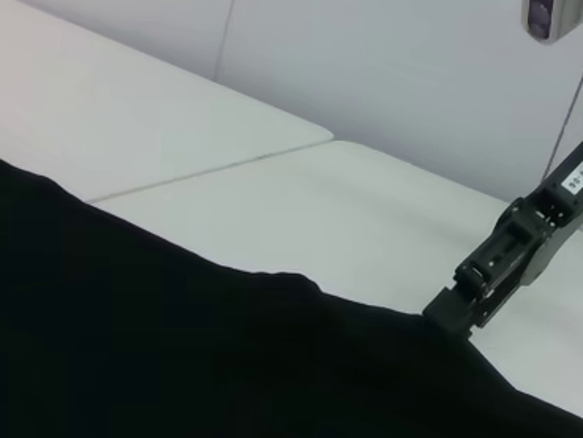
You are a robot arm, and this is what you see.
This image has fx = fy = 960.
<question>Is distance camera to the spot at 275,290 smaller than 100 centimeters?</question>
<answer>Yes.</answer>
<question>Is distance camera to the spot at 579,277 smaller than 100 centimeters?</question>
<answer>Yes.</answer>
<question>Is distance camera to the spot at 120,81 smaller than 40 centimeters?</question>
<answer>No.</answer>
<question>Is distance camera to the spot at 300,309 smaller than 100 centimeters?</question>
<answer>Yes.</answer>
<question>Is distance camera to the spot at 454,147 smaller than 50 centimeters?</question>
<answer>No.</answer>
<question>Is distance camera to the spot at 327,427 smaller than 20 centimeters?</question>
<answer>No.</answer>
